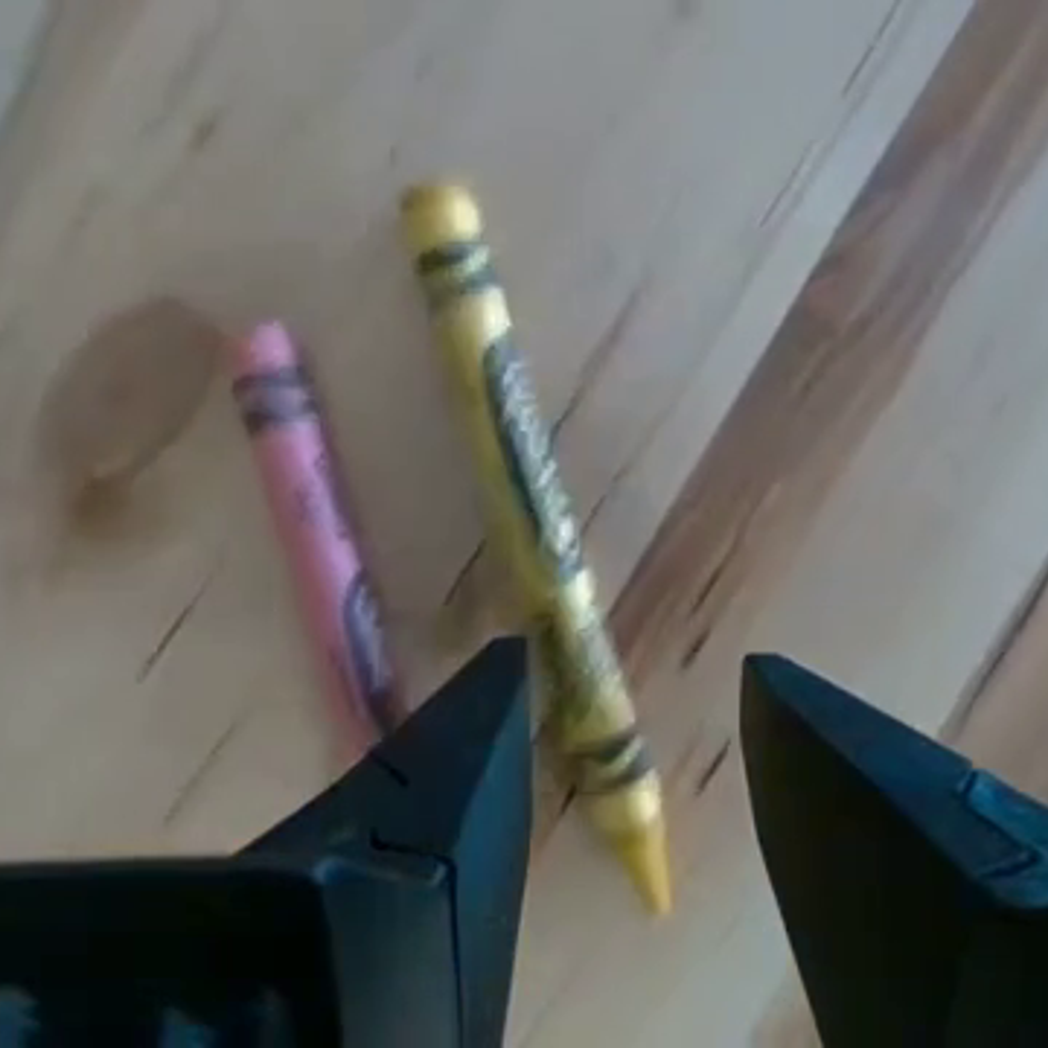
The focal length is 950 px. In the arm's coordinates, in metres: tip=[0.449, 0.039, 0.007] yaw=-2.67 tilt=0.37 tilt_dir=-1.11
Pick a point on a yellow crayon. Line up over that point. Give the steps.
Yellow crayon: at (525, 496)
Spot straight below the gripper: (651, 671)
Offset right in the picture ≈ -0.016 m
Offset up in the picture ≈ 0.022 m
Picture right, in the arm's axes = (cos(yaw), sin(yaw)) = (cos(-2.67), sin(-2.67)) = (-0.891, -0.454)
Picture up, in the arm's axes = (-sin(yaw), cos(yaw)) = (0.454, -0.891)
Move = offset right × picture right + offset up × picture up = -0.016 × (-0.891, -0.454) + 0.022 × (0.454, -0.891) = (0.024, -0.012) m
Goal = tip + move = (0.449, 0.039) + (0.024, -0.012) = (0.473, 0.027) m
Distance to move = √(0.024² + (-0.012)²) = 0.027 m
Already lined up (within 0.02 m)? 0.027 ≥ 0.02, so no
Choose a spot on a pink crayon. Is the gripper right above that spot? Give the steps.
Pink crayon: at (272, 388)
Spot straight below the gripper: (651, 671)
Offset right in the picture ≈ -0.048 m
Offset up in the picture ≈ 0.034 m
Picture right, in the arm's axes = (cos(yaw), sin(yaw)) = (cos(-2.67), sin(-2.67)) = (-0.891, -0.454)
Picture up, in the arm's axes = (-sin(yaw), cos(yaw)) = (0.454, -0.891)
Move = offset right × picture right + offset up × picture up = -0.048 × (-0.891, -0.454) + 0.034 × (0.454, -0.891) = (0.058, -0.009) m
Goal = tip + move = (0.449, 0.039) + (0.058, -0.009) = (0.507, 0.030) m
Distance to move = √(0.058² + (-0.009)²) = 0.059 m
Lined up (within 0.02 m)? 0.059 ≥ 0.02, so no
